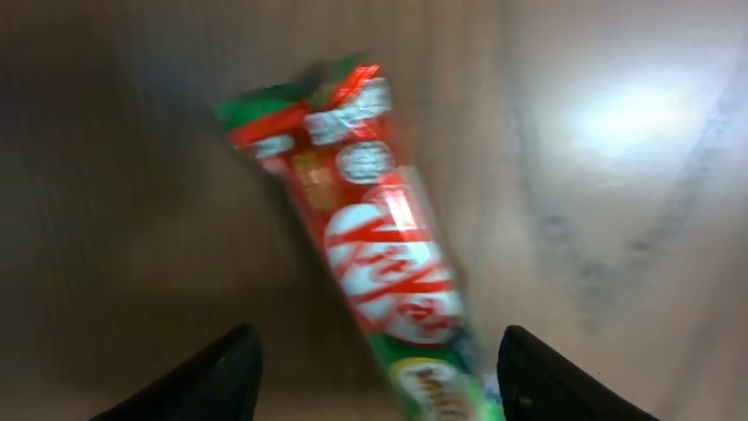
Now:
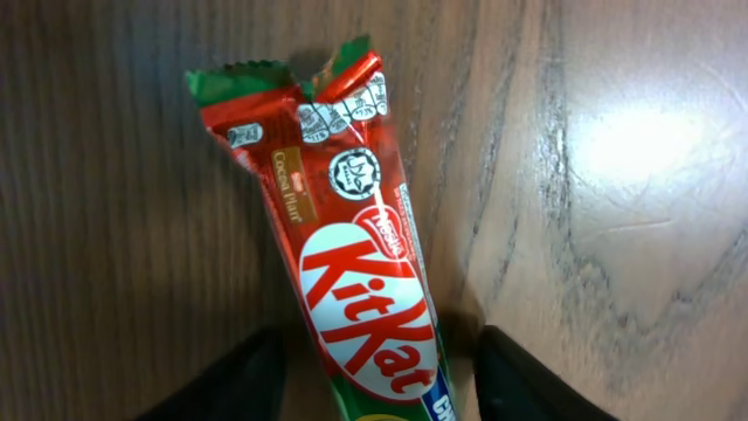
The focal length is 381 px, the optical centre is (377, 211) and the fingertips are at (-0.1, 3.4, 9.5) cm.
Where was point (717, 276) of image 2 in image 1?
[665, 225]
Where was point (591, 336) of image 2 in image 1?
[561, 283]
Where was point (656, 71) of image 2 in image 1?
[597, 60]
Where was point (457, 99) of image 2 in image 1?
[428, 90]
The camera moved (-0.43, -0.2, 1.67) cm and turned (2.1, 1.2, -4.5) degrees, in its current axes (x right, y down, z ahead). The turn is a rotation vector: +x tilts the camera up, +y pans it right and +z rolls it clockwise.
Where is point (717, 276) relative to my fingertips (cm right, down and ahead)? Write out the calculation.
Match in image 1: (665, 225)
Lens distortion: small
Corrected for the turn = (665, 225) rotated by (-2.1, -1.2, 4.5) degrees = (651, 261)
Parallax in x = 651 − 717 = -66 px
Pixels from centre = 651 − 377 = 274 px
Depth = (focal length × move right − pixels from centre × move ahead) / parallax = (381 × (-0.43) − 274 × 1.67) / (-66) = (-163.83 − 457.58) / (-66) = -621.41 / (-66) = 9.4 cm
Right of the camera = (x − centre x) × depth / focal length = (717 − 377) × 9.4 / 381 = 8.4 cm
Down from the camera = (y − centre y) × depth / focal length = (276 − 211) × 9.4 / 381 = 1.6 cm
From the fingertips = (right, down, depth) − fingertips = (8.4, 1.6, 9.4) − (-0.1, 3.4, 9.5) = (8.5, -1.8, -0.1) cm
Between the fingers? no
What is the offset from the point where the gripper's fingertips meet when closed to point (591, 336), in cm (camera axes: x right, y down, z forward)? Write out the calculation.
Match in image 1: (561, 283)
Lens distortion: small
Corrected for the turn = (561, 283) rotated by (-2.1, -1.2, 4.5) degrees = (546, 311)
Parallax in x = 546 − 591 = -45 px
Pixels from centre = 546 − 377 = 169 px
Depth = (focal length × move right − pixels from centre × move ahead) / parallax = (381 × (-0.43) − 169 × 1.67) / (-45) = (-163.83 − 282.23) / (-45) = -446.06 / (-45) = 9.9 cm
Right of the camera = (x − centre x) × depth / focal length = (591 − 377) × 9.9 / 381 = 5.6 cm
Down from the camera = (y − centre y) × depth / focal length = (336 − 211) × 9.9 / 381 = 3.2 cm
From the fingertips = (right, down, depth) − fingertips = (5.6, 3.2, 9.9) − (-0.1, 3.4, 9.5) = (5.7, -0.2, 0.4) cm
Between the fingers? no
